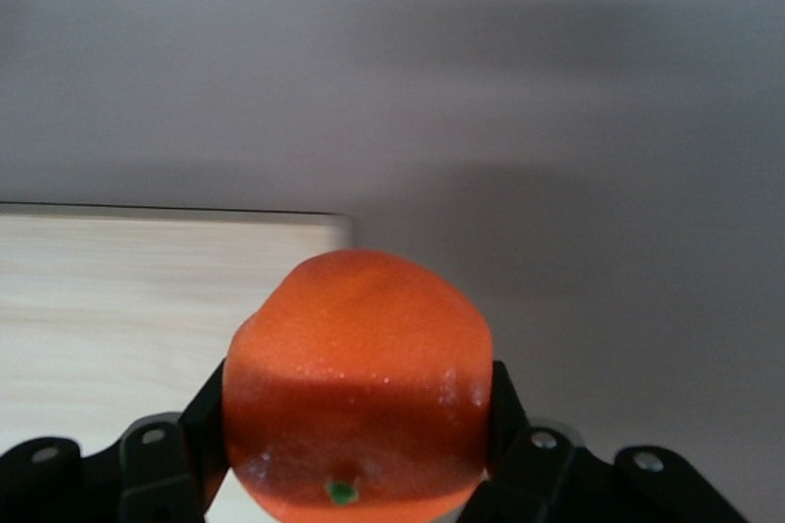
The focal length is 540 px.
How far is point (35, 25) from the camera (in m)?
0.246
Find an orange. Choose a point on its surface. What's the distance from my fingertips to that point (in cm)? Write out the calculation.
Where the fingertips would meet: pixel (363, 400), depth ≈ 16.4 cm
Orange: pixel (357, 381), depth ≈ 12.1 cm
Ahead = object depth − fingertip depth = 12.1 − 16.4 = -4.3 cm
Right of the fingertips ≈ 0.1 cm
Down from the fingertips ≈ -2.0 cm
Distance = √(ahead² + right² + down²) = √((-4.3)² + 0.1² + (-2.0)²) = 4.7 cm
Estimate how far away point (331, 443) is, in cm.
12.2
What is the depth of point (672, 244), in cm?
28.6
